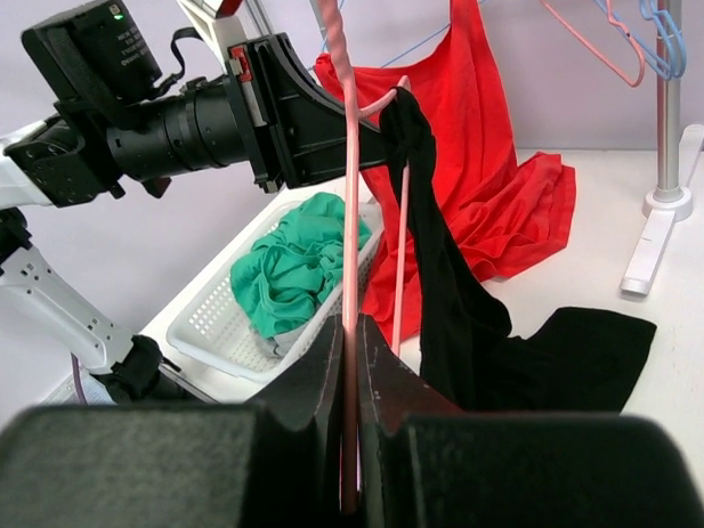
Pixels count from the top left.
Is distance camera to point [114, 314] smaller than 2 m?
yes

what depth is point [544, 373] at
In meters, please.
approximately 0.523 m

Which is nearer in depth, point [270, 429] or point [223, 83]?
point [270, 429]

